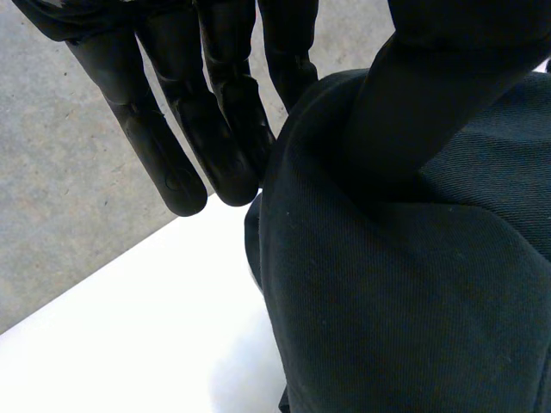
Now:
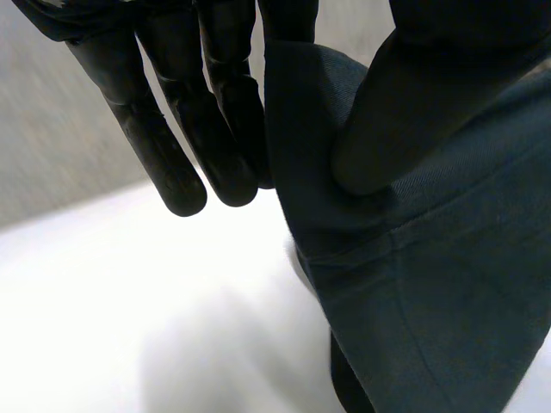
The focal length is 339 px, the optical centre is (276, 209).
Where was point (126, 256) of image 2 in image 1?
[154, 308]
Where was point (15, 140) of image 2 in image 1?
[18, 223]
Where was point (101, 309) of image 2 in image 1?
[142, 368]
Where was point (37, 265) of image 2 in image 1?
[67, 341]
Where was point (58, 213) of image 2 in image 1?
[77, 285]
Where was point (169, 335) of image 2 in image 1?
[219, 377]
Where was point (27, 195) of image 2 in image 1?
[43, 275]
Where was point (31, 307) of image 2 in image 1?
[70, 386]
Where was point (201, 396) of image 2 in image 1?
out of view
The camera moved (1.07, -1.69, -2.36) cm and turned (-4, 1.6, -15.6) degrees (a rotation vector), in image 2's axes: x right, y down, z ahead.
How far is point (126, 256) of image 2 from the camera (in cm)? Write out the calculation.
In image 1: (154, 308)
Lens distortion: small
With the camera's turn undone = (154, 308) rotated by (4, -1.6, 15.6) degrees = (126, 247)
Shift in y = 247 − 256 = -9 px, too small to triangulate
Depth by eye ≈ 52.7 cm
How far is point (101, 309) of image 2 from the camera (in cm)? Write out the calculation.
In image 1: (142, 368)
Lens distortion: small
With the camera's turn undone = (142, 368) rotated by (4, -1.6, 15.6) degrees = (100, 300)
Shift in y = 300 − 309 = -9 px, too small to triangulate
Depth by eye ≈ 44.6 cm
